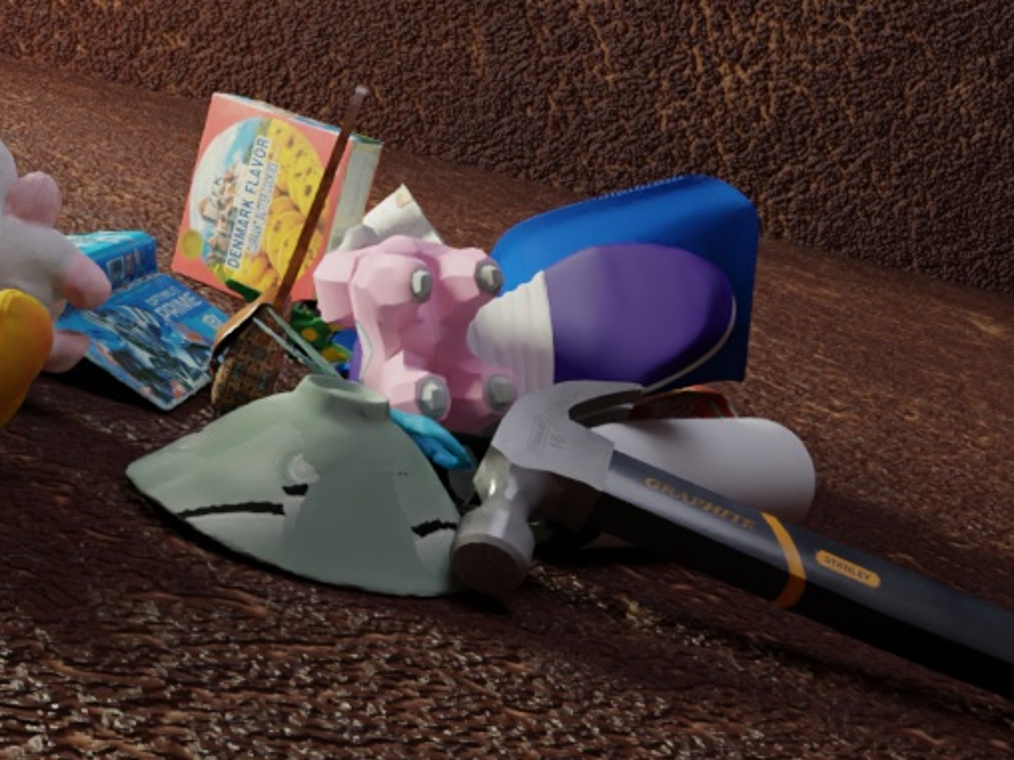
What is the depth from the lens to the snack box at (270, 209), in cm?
137.5
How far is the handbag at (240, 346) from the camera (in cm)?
101.8
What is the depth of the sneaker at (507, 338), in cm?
102.3
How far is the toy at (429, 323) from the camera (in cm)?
99.0
